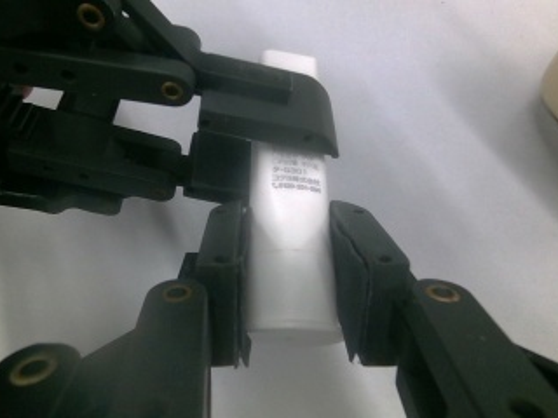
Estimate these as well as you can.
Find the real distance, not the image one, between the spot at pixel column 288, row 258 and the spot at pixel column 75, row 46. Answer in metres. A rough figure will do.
about 0.07 metres
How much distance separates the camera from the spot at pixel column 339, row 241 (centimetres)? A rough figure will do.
about 8 centimetres
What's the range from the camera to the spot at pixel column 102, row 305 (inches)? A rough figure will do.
about 7 inches
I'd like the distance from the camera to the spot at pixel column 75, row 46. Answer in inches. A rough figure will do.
about 3 inches
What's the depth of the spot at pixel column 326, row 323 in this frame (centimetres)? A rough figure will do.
about 8 centimetres
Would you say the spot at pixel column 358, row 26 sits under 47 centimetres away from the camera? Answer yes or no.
yes
